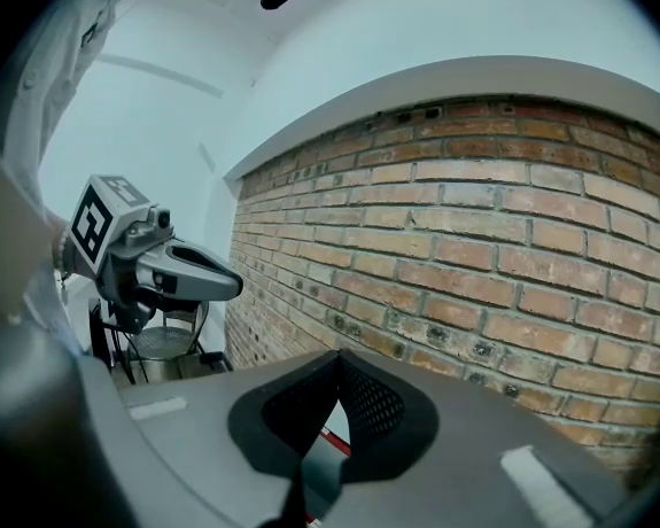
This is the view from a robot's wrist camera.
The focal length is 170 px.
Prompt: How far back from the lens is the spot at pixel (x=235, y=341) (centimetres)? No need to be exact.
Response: I'd estimate 102 centimetres.

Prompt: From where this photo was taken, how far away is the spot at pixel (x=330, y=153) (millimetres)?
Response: Looks like 542 millimetres.

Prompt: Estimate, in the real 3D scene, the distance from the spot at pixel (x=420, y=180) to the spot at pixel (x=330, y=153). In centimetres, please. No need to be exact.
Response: roughly 35 centimetres

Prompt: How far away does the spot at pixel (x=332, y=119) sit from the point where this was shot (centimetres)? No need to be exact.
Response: It's 43 centimetres away.

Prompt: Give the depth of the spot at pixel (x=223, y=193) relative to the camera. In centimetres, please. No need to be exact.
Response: It's about 109 centimetres away.

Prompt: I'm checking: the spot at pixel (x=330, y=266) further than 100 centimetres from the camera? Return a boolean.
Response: false

